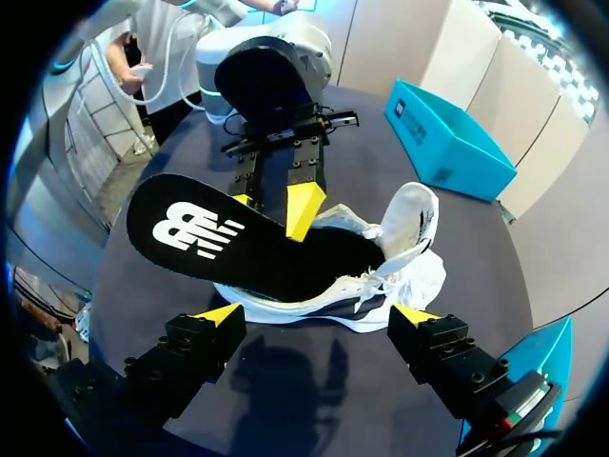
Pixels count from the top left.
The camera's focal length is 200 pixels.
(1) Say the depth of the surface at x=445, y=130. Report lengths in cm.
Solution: Roughly 30.0 cm from the viewpoint.
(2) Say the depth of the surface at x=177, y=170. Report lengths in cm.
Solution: Roughly 32.4 cm from the viewpoint.
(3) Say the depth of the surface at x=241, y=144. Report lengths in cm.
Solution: Roughly 17.0 cm from the viewpoint.
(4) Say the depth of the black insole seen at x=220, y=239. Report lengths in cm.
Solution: Roughly 10.4 cm from the viewpoint.
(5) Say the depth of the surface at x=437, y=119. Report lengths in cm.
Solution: Roughly 31.9 cm from the viewpoint.
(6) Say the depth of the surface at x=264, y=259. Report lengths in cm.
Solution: Roughly 13.4 cm from the viewpoint.
